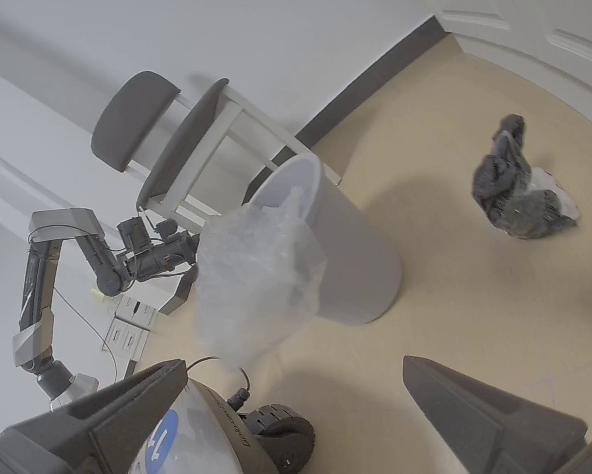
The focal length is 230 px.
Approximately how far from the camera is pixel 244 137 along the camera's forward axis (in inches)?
40.18

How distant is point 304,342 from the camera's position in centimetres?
47.5

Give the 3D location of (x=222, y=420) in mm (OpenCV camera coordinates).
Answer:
(-89, 221, 227)

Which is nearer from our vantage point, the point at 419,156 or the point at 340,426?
the point at 340,426

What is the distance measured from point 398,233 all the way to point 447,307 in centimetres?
17.8

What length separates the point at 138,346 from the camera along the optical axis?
90.55 inches

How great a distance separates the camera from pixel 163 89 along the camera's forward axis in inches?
28.01

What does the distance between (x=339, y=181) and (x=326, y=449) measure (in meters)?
0.662

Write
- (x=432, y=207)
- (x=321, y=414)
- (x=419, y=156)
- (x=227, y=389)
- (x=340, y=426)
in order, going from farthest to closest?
(x=227, y=389)
(x=419, y=156)
(x=432, y=207)
(x=321, y=414)
(x=340, y=426)

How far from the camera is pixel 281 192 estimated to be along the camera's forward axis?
0.415 m

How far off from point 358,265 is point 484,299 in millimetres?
182

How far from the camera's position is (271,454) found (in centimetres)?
24.3

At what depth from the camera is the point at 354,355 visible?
1.205 feet

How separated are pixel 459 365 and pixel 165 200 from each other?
64.0cm

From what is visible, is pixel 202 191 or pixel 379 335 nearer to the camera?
pixel 379 335

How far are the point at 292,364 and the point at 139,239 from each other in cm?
41.7

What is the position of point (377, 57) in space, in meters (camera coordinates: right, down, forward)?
(0.307, -0.675, 0.720)

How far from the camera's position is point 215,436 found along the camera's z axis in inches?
7.57

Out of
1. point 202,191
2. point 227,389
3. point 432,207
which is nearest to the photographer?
point 432,207

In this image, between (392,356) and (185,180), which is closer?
(392,356)

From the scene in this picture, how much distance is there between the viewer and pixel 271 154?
1.090 m

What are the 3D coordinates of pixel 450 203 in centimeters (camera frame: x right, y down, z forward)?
(27.4, -6.0, 36.7)

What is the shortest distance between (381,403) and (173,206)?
23.09 inches
